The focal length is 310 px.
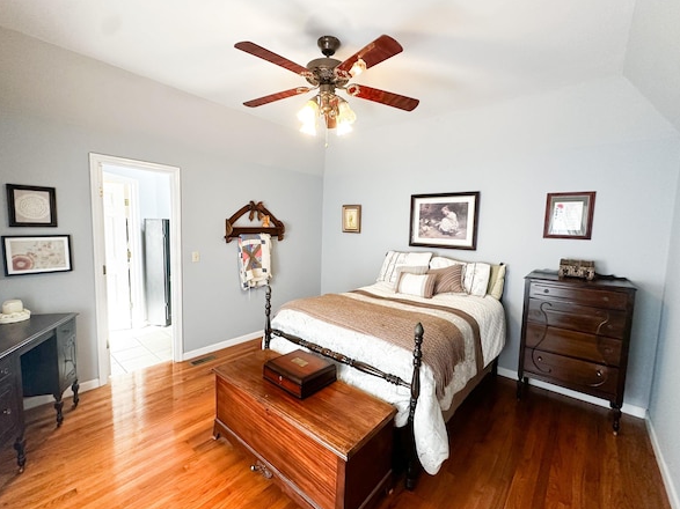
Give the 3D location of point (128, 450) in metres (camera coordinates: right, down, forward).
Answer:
(-1.42, 1.32, 2.05)

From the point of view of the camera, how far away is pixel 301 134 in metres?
3.90

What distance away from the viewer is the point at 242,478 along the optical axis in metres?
1.86

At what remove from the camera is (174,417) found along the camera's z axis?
2.42m

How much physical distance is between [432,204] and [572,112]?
4.85 ft

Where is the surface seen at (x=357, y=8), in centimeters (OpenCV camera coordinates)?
(9, -134, 169)

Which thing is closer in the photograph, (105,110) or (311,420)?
(311,420)

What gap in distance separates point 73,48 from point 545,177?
3.88 metres

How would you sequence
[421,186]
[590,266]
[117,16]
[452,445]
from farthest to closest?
[421,186] → [590,266] → [452,445] → [117,16]

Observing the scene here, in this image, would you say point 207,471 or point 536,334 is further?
point 536,334

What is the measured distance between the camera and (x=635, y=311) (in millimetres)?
2596

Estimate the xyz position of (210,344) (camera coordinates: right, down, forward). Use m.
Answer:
(-1.54, 1.06, 3.63)

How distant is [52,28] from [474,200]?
3608 millimetres

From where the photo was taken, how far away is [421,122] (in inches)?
134

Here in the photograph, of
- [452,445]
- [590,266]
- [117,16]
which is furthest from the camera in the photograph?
[590,266]

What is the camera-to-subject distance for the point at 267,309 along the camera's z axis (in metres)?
2.58

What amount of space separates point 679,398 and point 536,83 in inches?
93.0

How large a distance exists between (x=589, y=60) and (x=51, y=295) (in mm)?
4420

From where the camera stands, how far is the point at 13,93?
2095mm

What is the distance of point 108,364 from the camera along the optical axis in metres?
2.86

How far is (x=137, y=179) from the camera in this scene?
4.18 meters

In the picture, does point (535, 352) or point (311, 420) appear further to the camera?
point (535, 352)

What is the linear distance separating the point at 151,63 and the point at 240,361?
7.48 feet
